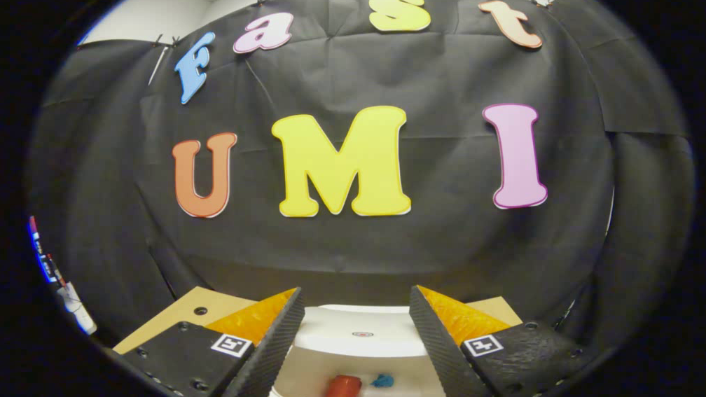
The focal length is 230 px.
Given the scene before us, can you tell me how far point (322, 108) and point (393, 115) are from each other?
7.29 inches

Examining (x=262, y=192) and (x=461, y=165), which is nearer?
(x=461, y=165)

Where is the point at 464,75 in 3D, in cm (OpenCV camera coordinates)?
(29.6, -37.5, 45.8)

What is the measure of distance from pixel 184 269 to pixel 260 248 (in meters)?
0.48

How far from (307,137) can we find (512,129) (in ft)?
1.76

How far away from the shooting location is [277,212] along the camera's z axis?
1.989 feet

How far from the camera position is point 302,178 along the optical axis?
0.58 meters

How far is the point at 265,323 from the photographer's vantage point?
0.09 m

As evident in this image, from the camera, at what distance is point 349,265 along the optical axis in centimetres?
59.5

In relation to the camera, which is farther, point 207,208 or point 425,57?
point 207,208

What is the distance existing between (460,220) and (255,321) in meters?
0.53

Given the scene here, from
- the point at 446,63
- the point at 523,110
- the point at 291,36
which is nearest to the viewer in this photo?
the point at 523,110

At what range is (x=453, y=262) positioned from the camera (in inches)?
21.21

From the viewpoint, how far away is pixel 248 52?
0.54 m

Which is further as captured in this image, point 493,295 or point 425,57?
point 493,295

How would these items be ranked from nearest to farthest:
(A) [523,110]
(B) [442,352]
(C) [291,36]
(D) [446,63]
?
(B) [442,352]
(A) [523,110]
(D) [446,63]
(C) [291,36]

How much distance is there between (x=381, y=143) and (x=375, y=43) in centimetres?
35.5

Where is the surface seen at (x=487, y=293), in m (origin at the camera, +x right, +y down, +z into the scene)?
(0.422, 0.344, 0.555)

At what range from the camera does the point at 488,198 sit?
48.5 centimetres

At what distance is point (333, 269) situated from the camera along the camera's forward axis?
60.2cm

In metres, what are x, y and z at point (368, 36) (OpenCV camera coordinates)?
(0.042, -0.543, 0.491)

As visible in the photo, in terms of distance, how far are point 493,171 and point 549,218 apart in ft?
0.86

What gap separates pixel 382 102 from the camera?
0.52m
